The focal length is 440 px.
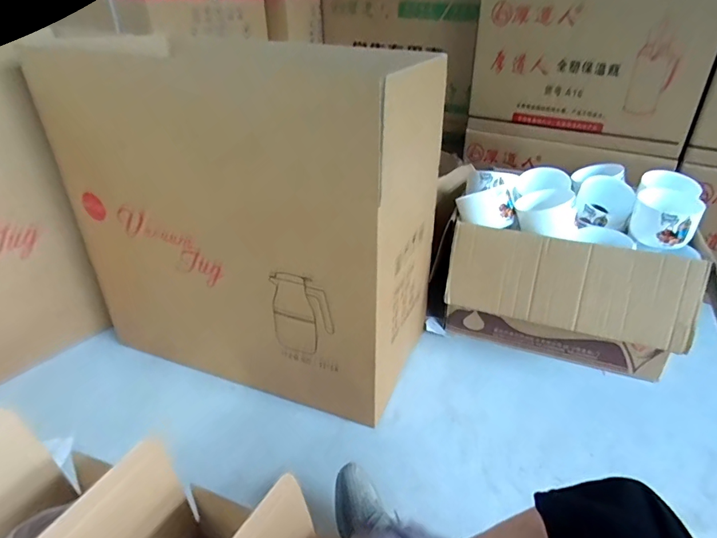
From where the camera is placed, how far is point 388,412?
40.43 inches

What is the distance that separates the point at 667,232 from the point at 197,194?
1088 millimetres

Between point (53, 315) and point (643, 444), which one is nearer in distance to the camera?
point (643, 444)

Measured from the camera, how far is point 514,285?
1077 millimetres

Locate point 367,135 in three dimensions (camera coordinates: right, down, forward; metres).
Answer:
(0.019, -0.250, 0.832)

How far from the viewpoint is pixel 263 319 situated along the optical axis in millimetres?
1108

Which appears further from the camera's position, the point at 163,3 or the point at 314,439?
the point at 163,3

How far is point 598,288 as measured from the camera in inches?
39.96

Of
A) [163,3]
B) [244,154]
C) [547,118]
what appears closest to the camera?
[244,154]

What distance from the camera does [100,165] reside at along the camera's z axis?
100.0 cm

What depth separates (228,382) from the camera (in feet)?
3.85

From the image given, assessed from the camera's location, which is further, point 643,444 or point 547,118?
point 547,118

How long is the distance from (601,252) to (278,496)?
0.88 meters

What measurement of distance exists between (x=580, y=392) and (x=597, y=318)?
0.22m

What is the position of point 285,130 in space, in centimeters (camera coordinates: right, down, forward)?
(-14.3, -27.6, 89.8)

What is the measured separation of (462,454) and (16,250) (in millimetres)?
1133

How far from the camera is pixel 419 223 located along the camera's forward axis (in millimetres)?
1023

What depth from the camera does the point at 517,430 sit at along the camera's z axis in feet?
3.29

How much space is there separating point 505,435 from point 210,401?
28.21 inches

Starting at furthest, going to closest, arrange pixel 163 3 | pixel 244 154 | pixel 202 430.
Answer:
pixel 163 3 > pixel 202 430 > pixel 244 154

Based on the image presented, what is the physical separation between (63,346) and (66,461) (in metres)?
0.37

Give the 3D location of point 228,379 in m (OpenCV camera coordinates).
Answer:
(-0.332, 0.283, 1.173)

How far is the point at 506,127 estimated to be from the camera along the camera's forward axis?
1.52 m
